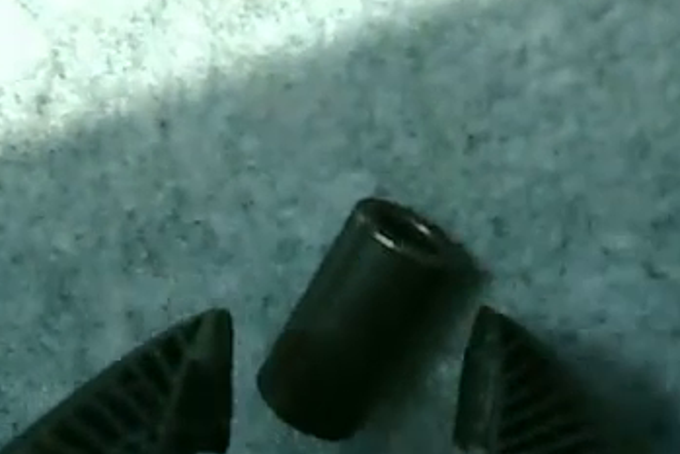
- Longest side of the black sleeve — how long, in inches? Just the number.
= 1.4
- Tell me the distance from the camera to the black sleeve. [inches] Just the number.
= 4.9
